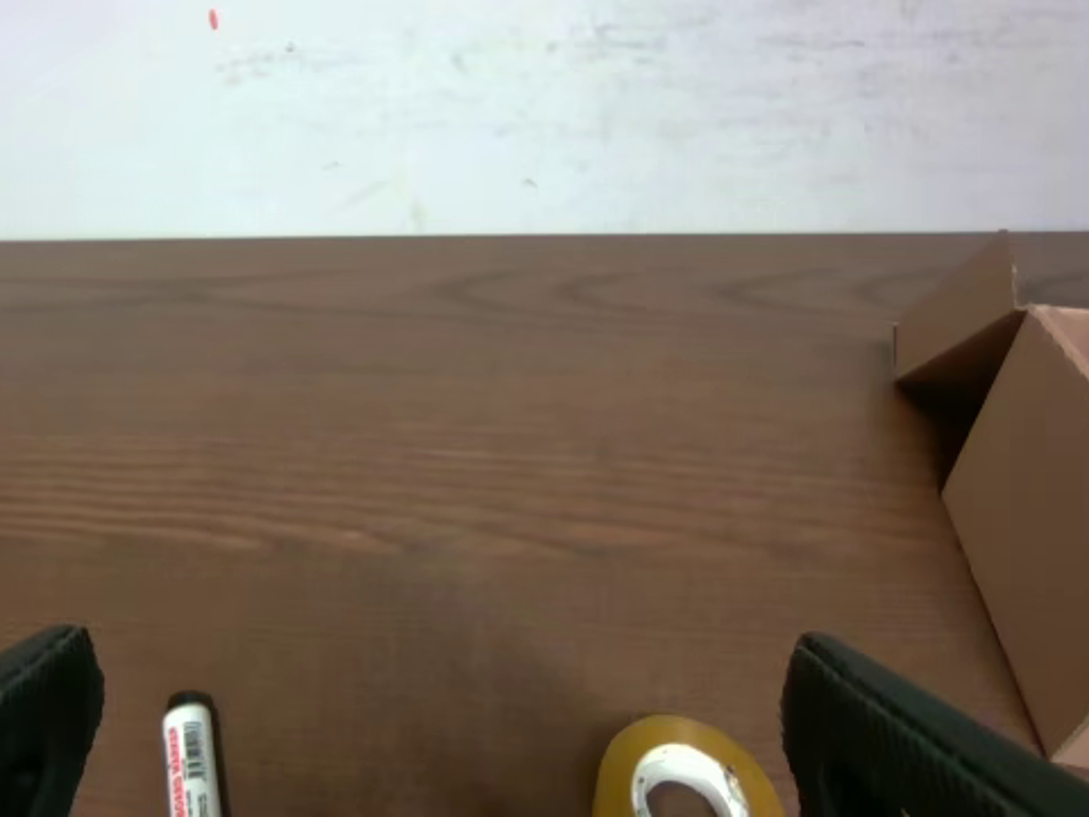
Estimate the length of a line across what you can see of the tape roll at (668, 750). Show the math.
Actual span ≈ 4.7 cm
Edge pixels: (602, 765), (758, 765)
Span in pixels = 758 - 602 = 156 px
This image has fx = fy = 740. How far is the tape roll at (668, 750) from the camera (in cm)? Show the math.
Depth = focal length * actual span / span in pixels = 740 * 4.7 / 156 = 22.3 cm
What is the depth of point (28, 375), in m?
0.468
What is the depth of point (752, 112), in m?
0.530
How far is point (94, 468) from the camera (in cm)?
38.8
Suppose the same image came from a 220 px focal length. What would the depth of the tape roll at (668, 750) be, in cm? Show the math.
Depth = focal length * actual span / span in pixels = 220 * 4.7 / 156 = 6.6 cm
